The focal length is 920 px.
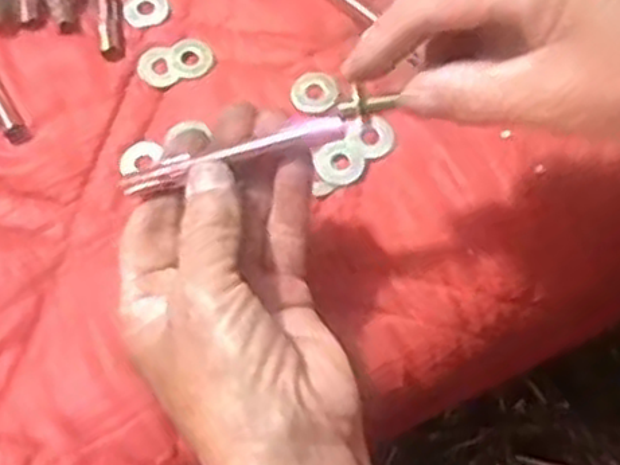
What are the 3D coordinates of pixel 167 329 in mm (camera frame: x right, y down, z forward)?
(-48, 33, 315)

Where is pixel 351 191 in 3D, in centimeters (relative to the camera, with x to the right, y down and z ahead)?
(1.9, -1.8, 41.7)

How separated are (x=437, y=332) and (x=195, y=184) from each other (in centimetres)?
12.6

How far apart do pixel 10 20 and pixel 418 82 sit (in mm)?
234

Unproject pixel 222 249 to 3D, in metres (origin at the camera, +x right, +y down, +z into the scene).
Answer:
(-0.030, 0.006, 0.325)

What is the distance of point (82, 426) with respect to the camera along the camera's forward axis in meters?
0.38

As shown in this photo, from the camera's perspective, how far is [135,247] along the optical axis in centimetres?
35.7

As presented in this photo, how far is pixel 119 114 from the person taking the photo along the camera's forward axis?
1.449ft

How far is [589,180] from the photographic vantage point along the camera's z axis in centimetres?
40.5

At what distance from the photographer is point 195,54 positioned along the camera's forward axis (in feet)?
1.48

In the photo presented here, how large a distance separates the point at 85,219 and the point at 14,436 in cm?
9.9

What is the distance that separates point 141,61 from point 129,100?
0.02 m

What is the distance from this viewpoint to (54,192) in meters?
0.43

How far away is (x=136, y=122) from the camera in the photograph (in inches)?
17.35

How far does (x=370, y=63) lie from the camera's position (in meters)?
0.33

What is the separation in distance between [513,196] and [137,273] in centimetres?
16.7

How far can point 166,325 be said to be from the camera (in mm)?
316

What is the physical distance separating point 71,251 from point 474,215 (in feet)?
0.59
